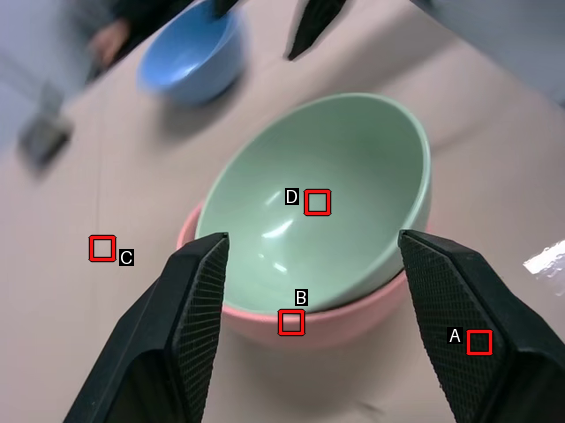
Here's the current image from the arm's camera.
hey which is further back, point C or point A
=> Point C.
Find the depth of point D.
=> About 229 mm.
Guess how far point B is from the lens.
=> About 138 mm.
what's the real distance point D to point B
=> About 106 mm.
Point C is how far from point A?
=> About 368 mm.
